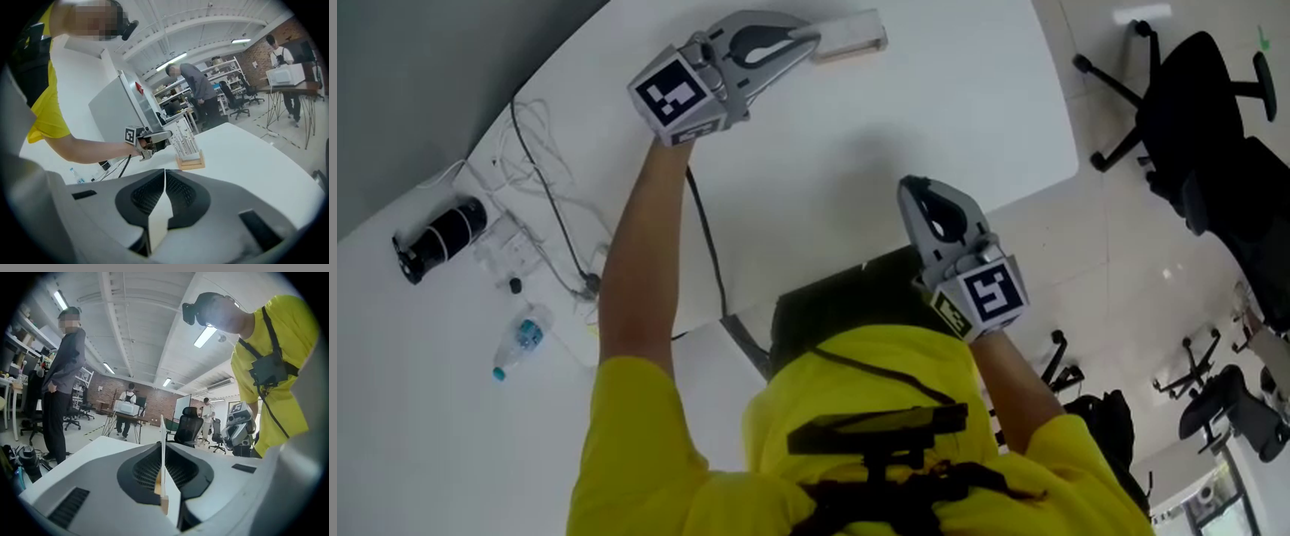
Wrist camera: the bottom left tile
### Could you tell me how far apart the spot at pixel 209,350 and the spot at pixel 133,349 really are, in meters?
2.60 metres

### Depth to the spot at pixel 158,431, please. [meters]
3.92 metres

### Estimate the real-world distance between the spot at pixel 158,431 and the spot at pixel 172,371. [meters]
3.12 metres

